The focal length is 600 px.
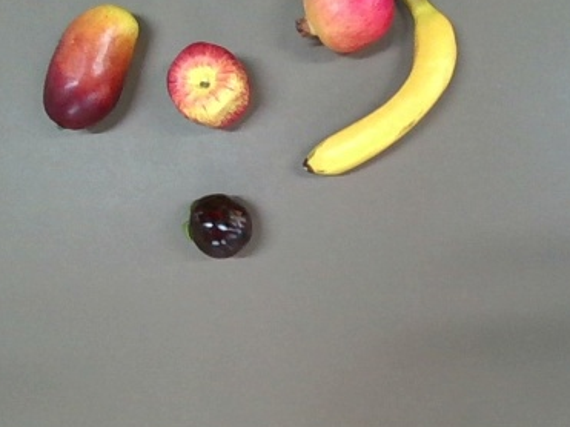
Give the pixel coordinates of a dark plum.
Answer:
(220, 226)

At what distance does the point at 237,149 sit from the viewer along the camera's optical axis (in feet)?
1.971

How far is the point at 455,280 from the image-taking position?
1.905ft

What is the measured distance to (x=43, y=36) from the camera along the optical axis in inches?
24.28

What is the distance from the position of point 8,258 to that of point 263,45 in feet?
1.116

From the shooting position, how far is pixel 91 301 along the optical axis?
0.625 metres

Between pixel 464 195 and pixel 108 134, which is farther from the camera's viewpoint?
pixel 108 134

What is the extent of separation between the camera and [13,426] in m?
0.643

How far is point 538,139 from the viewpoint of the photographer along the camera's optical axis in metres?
0.565

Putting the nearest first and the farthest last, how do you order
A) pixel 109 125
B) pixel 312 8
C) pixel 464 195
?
pixel 312 8
pixel 464 195
pixel 109 125

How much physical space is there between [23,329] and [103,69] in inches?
11.19

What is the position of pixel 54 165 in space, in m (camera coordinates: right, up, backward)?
(-0.231, 0.047, -0.622)

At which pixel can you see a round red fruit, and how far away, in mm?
(349, 5), 516 mm

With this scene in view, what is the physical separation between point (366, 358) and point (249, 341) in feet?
0.398

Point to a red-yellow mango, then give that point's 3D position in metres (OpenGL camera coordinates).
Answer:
(91,66), at (-0.171, 0.129, -0.558)

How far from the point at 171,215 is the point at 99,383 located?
0.197 meters

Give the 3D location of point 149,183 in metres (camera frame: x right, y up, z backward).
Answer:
(-0.134, 0.028, -0.612)

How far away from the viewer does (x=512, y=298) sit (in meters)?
0.574

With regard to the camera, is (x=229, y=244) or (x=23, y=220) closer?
(x=229, y=244)

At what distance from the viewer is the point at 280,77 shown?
0.593 m

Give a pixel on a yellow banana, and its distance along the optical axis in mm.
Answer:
(397, 95), 553 mm
